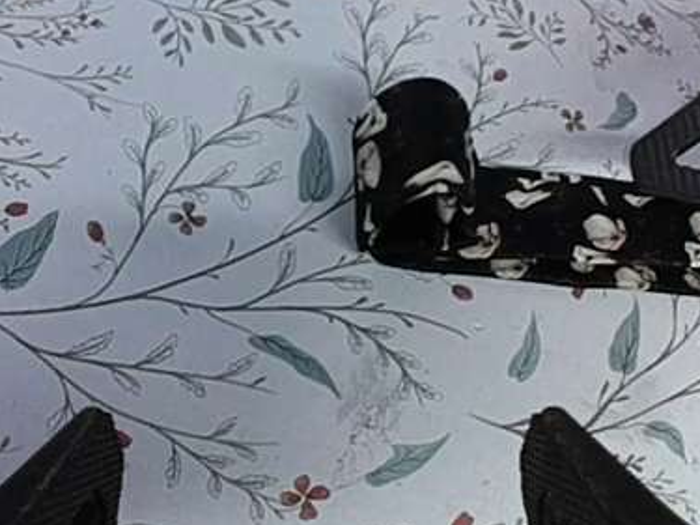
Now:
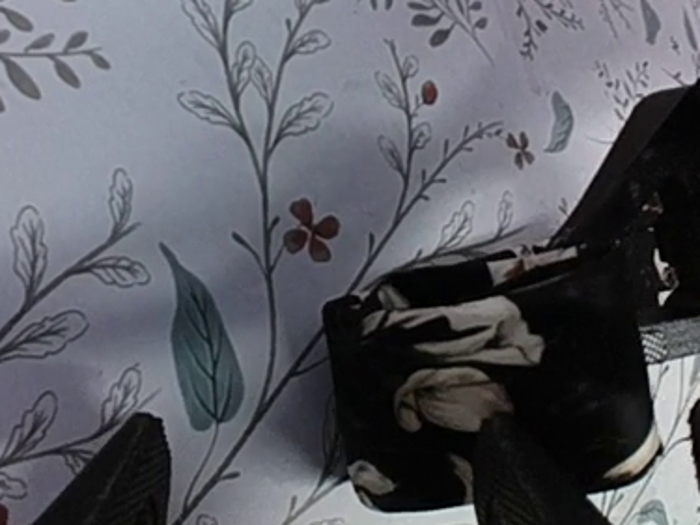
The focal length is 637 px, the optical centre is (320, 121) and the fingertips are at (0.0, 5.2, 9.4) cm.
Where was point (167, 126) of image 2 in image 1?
[324, 65]
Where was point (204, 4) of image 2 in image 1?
[357, 14]
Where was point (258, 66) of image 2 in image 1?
[383, 45]
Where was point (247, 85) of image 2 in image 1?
[374, 53]
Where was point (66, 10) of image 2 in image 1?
[283, 10]
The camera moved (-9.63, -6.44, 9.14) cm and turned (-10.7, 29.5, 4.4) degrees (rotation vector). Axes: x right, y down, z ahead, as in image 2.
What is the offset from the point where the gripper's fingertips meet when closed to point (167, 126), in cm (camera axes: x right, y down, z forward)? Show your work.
Match in image 1: (324, 65)
Lens distortion: small
With the camera's turn undone = (324, 65) rotated by (10.7, -29.5, -4.4) degrees = (-54, -65)
Parallax in x = -54 - 167 = -221 px
Pixels from centre = -54 - 320 = -374 px
Depth = (focal length * move right - pixels from centre * move ahead) / parallax = (637 * (-9.63) - (-374) * 9.14) / (-221) = (-6134.31 - (-3418.36)) / (-221) = -2715.95 / (-221) = 12.3 cm
Right of the camera = (x - centre x) * depth / focal length = (167 - 320) * 12.3 / 637 = -3.0 cm
Down from the camera = (y - centre y) * depth / focal length = (126 - 121) * 12.3 / 637 = 0.1 cm
From the fingertips = (right, down, depth) - fingertips = (-3.0, 0.1, 12.3) - (0.0, 5.2, 9.4) = (-3.0, -5.1, 2.9) cm
Is that point where the fingertips would close? no
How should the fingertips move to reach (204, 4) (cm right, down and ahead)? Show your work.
Match in image 1: (357, 14)
Lens distortion: small
With the camera's turn undone = (357, 14) rotated by (10.7, -29.5, -4.4) degrees = (-18, -126)
Parallax in x = -18 - 204 = -222 px
Pixels from centre = -18 - 320 = -338 px
Depth = (focal length * move right - pixels from centre * move ahead) / parallax = (637 * (-9.63) - (-338) * 9.14) / (-222) = (-6134.31 - (-3089.32)) / (-222) = -3044.99 / (-222) = 13.7 cm
Right of the camera = (x - centre x) * depth / focal length = (204 - 320) * 13.7 / 637 = -2.5 cm
Down from the camera = (y - centre y) * depth / focal length = (4 - 121) * 13.7 / 637 = -2.5 cm
From the fingertips = (right, down, depth) - fingertips = (-2.5, -2.5, 13.7) - (0.0, 5.2, 9.4) = (-2.5, -7.7, 4.3) cm
Is that point where the fingertips would close? no
